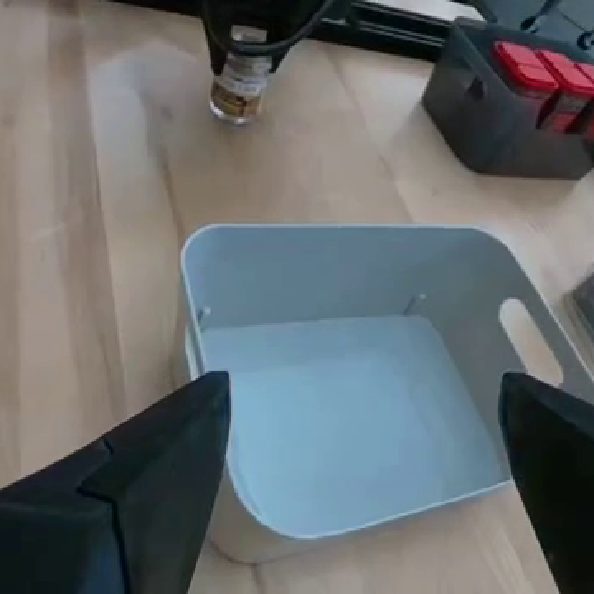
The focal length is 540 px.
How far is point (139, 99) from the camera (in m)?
0.402
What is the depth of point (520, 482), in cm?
9.6
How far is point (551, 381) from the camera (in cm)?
37.6
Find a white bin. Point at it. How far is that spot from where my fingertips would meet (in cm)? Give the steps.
Where the fingertips would meet: pixel (368, 390), depth ≈ 10.9 cm
White bin: pixel (342, 314), depth ≈ 33.6 cm
Forward = object depth - fingertip depth = 33.6 - 10.9 = 22.7 cm
Right of the fingertips ≈ 0.6 cm
Down from the fingertips ≈ -0.9 cm
Distance = √(forward² + right² + down²) = √(22.7² + 0.6² + (-0.9)²) = 22.7 cm
